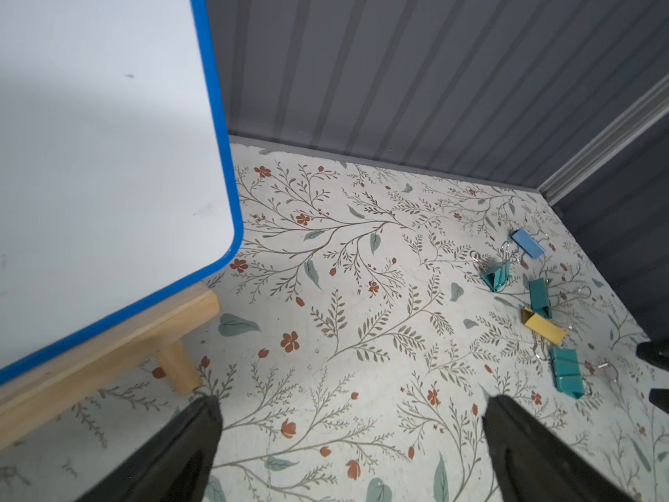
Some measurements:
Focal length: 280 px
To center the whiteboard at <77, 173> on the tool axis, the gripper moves 9.6 centimeters left and 6.6 centimeters up.
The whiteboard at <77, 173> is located 12.2 centimeters from the end effector's fingertips.
